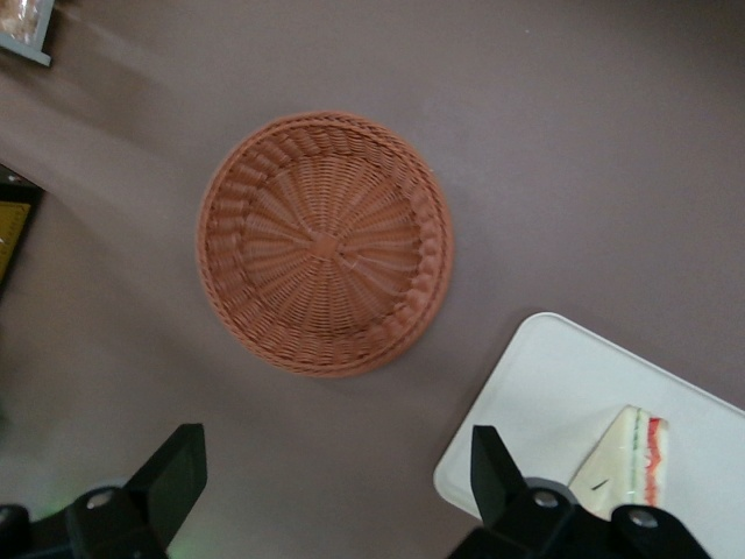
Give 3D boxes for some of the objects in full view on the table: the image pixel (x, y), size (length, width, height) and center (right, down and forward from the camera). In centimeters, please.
1. brown wicker basket: [325, 246], [28.1, 27.9, 6.0], [-5.5, -3.7, 52.4] cm

